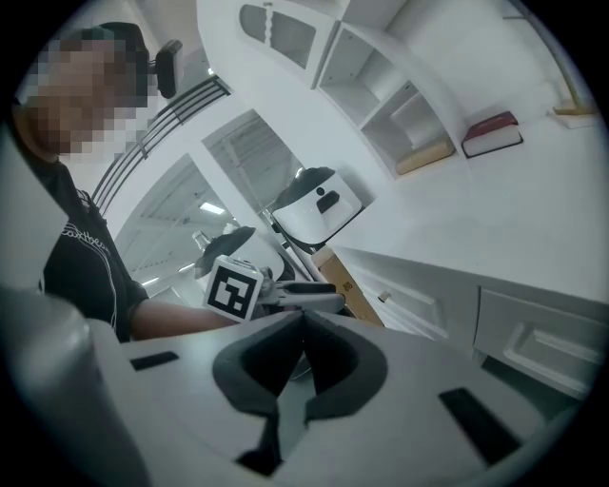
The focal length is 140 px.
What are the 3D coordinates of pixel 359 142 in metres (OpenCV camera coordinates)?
(0.319, -0.593, 0.728)

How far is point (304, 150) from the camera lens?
4.182ft

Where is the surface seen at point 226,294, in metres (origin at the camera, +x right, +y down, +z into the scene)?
(-0.092, 0.062, 0.151)

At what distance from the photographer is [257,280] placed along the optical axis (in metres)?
0.159

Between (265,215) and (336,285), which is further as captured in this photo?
(265,215)

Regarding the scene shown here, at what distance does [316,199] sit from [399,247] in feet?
2.245

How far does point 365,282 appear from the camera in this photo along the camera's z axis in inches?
14.97

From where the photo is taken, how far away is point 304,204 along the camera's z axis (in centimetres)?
81.2

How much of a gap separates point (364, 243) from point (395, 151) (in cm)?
47.5

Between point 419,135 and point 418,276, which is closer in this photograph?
point 418,276

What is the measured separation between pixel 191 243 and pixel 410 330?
503.0cm

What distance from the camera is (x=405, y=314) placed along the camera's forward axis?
0.267 meters

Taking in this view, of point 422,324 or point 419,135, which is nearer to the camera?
point 422,324

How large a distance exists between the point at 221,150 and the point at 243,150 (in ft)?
1.922

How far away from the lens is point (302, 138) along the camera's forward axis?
115.2 cm

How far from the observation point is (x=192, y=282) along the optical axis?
15.130ft

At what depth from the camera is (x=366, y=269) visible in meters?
0.312
